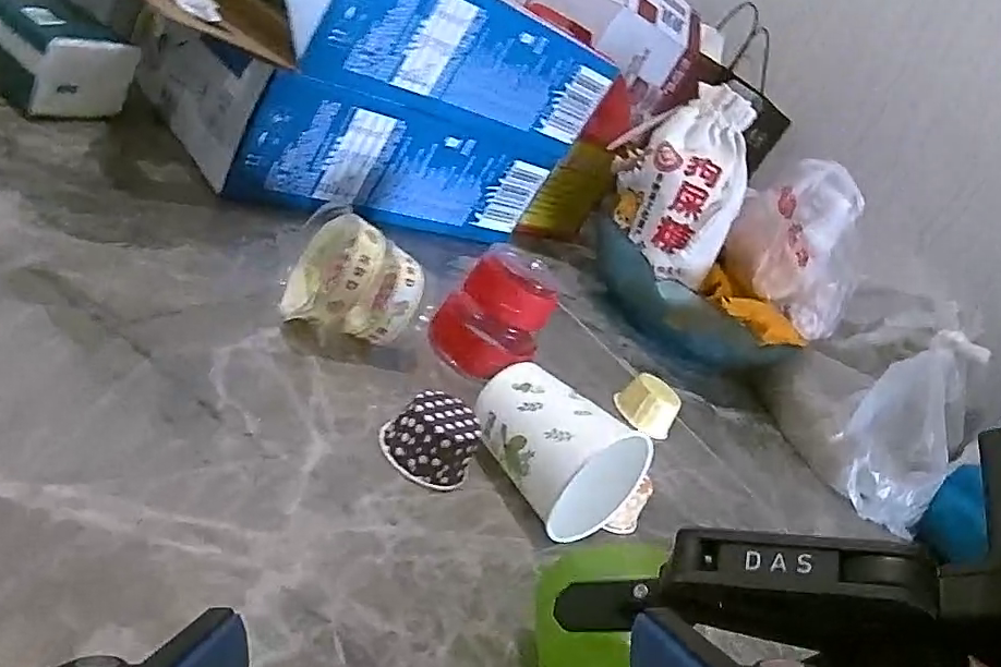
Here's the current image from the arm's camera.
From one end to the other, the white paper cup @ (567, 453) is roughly 9.2cm.
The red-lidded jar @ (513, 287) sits 48.9cm from the camera.
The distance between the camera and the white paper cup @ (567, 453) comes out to 39.1cm.
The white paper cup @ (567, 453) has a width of 5.8cm.
